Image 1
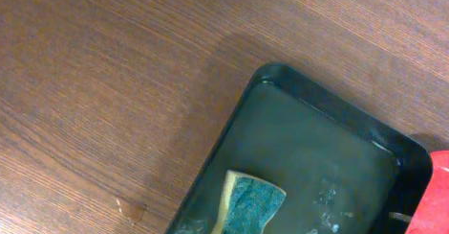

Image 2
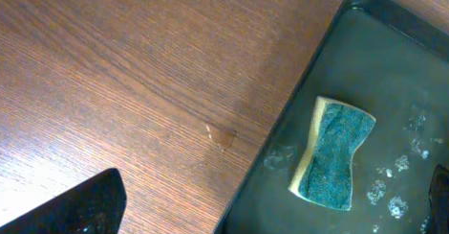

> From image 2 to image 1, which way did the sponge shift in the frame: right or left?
left
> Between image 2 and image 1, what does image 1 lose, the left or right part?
left
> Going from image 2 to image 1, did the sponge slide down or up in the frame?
down
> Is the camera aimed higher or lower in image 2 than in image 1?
lower
